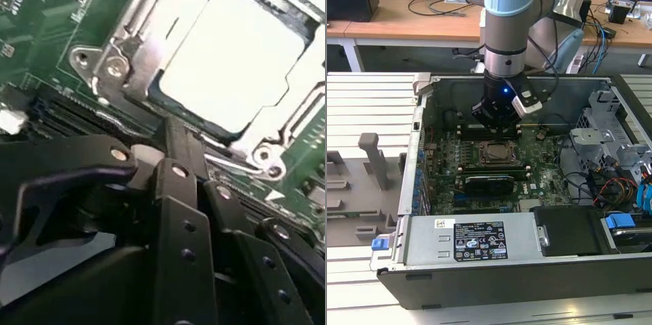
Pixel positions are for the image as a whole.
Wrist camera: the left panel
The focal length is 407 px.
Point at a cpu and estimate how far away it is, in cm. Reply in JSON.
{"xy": [230, 55], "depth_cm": 14.8}
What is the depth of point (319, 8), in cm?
14.6
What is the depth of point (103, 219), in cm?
11.0
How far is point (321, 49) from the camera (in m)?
0.149
